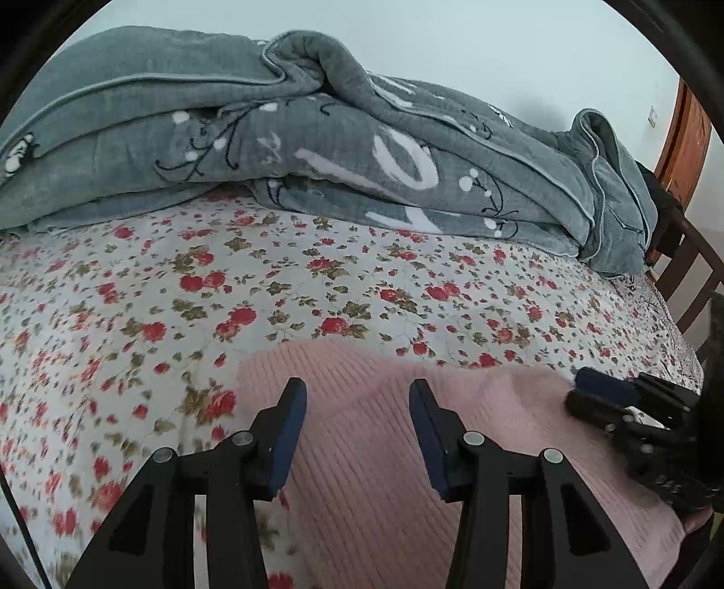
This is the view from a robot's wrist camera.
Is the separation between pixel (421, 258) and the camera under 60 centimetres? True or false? True
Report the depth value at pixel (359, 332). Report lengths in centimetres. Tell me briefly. Along the camera's viewing axis, pixel (359, 332) is 21.4 centimetres out.
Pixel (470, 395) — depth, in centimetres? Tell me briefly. The range from the camera to pixel (470, 395) is 14.1 centimetres.
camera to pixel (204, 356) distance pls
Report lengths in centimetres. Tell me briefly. The z-distance from the camera to pixel (204, 356) is 16.6 centimetres.
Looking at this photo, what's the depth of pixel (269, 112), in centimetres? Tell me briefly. Along the camera's viewing axis, pixel (269, 112) is 22.7 centimetres out.
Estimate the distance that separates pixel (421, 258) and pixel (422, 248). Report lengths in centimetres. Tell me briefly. As the crow flies, pixel (421, 258) to pixel (422, 248) is 2.2 centimetres.
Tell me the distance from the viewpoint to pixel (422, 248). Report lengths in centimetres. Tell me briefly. In camera coordinates, pixel (422, 248) has a depth of 31.9 centimetres.
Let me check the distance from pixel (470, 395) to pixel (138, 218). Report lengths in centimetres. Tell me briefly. Pixel (470, 395) and pixel (138, 218) sit about 38.9 centimetres from each other.
